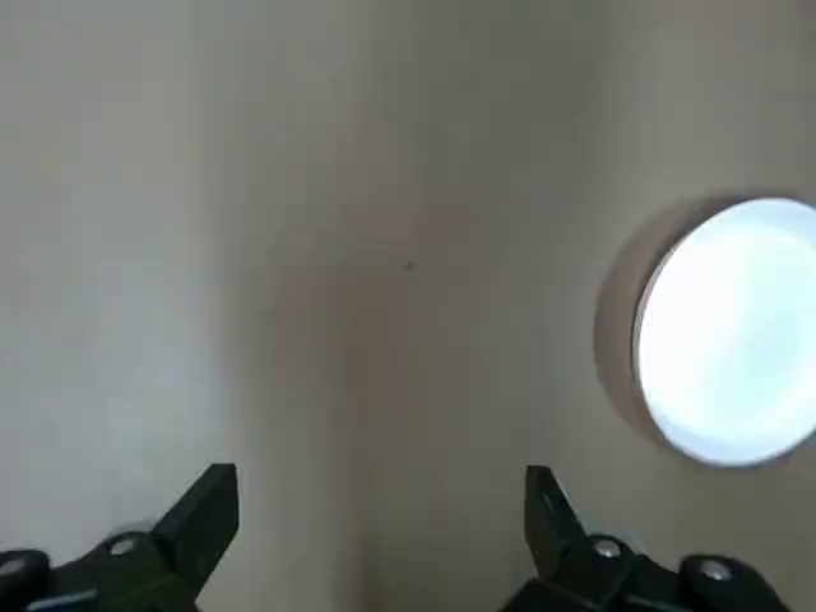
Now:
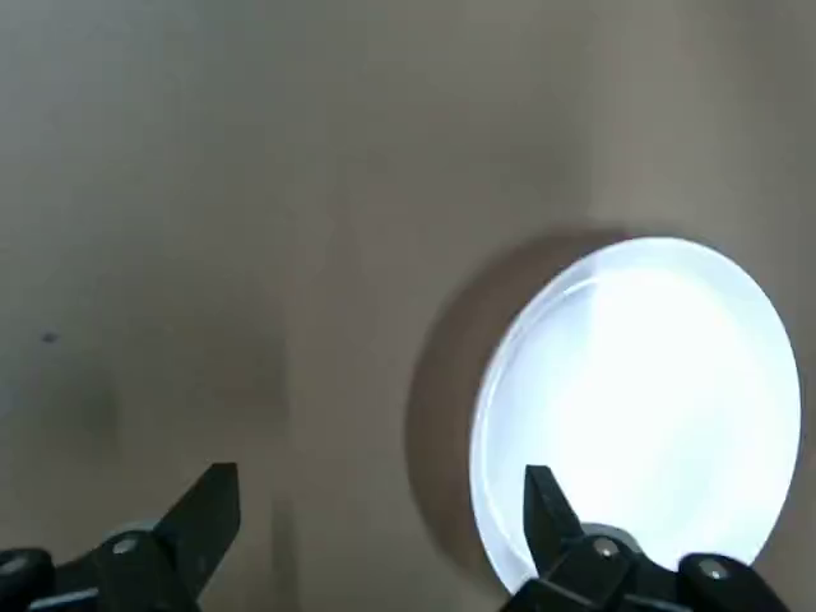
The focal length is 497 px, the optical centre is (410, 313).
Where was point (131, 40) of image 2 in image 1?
[456, 87]
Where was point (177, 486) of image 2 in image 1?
[475, 345]
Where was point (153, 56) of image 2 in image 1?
[467, 96]
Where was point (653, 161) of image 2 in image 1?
[769, 135]
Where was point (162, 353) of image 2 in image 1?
[469, 269]
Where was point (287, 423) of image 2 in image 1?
[533, 311]
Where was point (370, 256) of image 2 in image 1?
[581, 210]
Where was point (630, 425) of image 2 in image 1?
[741, 318]
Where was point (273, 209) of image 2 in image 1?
[528, 183]
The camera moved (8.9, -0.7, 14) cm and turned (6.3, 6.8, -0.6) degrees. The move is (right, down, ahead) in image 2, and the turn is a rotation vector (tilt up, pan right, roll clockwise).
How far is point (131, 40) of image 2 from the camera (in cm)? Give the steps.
Same point in image 1: (456, 87)
Lens distortion: small
With the camera's turn undone = (456, 87) rotated by (-6.3, -6.8, 0.6) degrees = (398, 151)
Disparity in x = 398 - 131 = 267 px
Pixels from centre = 398 - 410 = -12 px
Depth = (focal length * move right - pixels from centre * move ahead) / disparity = (497 * 8.9 - (-12) * 14) / 267 = (4423.3 - (-168)) / 267 = 4591.3 / 267 = 17.2 cm
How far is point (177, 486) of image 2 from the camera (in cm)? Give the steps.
Same point in image 1: (475, 345)
Lens distortion: small
With the camera's turn undone = (475, 345) rotated by (-6.3, -6.8, 0.6) degrees = (415, 400)
Disparity in x = 415 - 177 = 238 px
Pixels from centre = 415 - 410 = 5 px
Depth = (focal length * move right - pixels from centre * move ahead) / disparity = (497 * 8.9 - 5 * 14) / 238 = (4423.3 - 70) / 238 = 4353.3 / 238 = 18.3 cm
